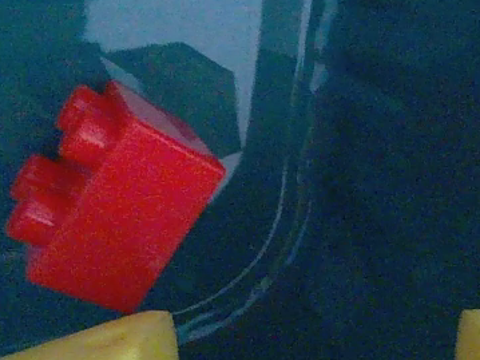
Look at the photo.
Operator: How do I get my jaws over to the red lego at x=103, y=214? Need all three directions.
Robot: Left: 3.6 cm, then up: 2.3 cm, then forward: 0.5 cm
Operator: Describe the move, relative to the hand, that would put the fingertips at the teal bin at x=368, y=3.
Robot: Right: 1.2 cm, then up: 4.8 cm, then forward: 5.3 cm
